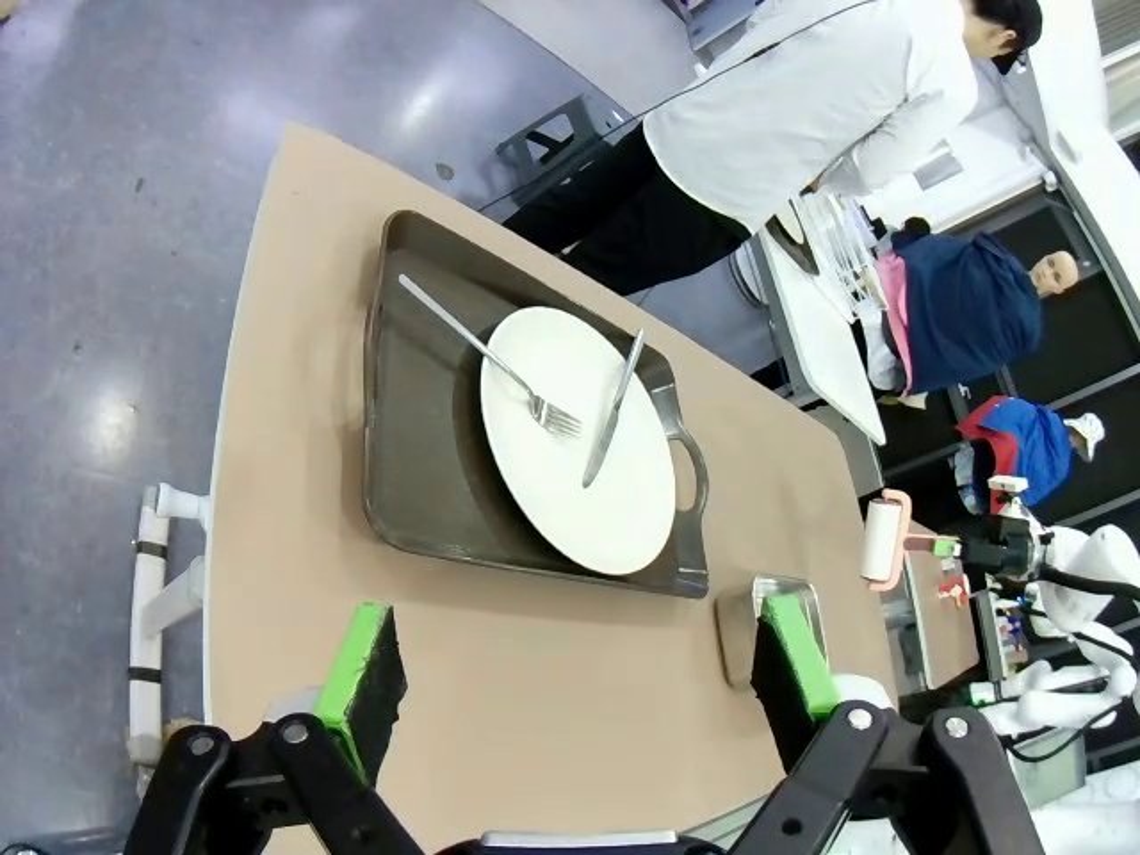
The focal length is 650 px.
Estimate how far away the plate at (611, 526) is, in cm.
57.7
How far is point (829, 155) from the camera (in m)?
1.022
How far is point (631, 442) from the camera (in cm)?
63.7
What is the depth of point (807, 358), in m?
1.346
